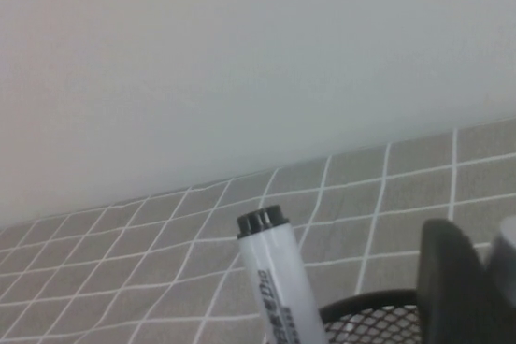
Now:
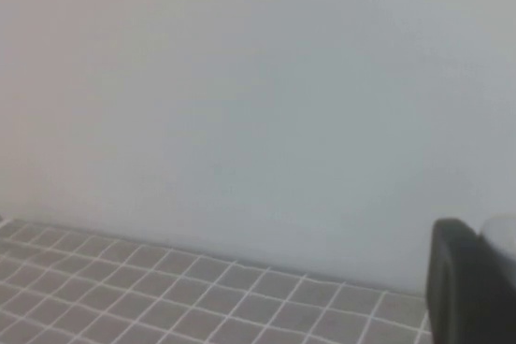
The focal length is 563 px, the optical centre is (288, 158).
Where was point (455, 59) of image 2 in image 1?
out of view
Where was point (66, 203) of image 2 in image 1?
out of view
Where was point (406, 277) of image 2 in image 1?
[297, 144]
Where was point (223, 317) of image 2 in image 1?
[101, 262]
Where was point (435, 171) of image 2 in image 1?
out of view
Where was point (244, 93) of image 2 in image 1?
out of view
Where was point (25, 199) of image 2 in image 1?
out of view
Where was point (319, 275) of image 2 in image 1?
[207, 183]
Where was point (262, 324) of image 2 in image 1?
[145, 253]
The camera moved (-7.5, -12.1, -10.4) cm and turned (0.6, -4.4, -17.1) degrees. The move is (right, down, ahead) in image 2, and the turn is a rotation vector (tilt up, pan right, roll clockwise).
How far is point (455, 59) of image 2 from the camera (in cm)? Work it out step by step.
Same point in image 1: out of view, so can't triangulate
Estimated depth ~ 44.4 cm
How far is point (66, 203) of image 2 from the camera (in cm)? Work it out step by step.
Same point in image 1: out of view, so can't triangulate
Estimated depth ~ 79.8 cm
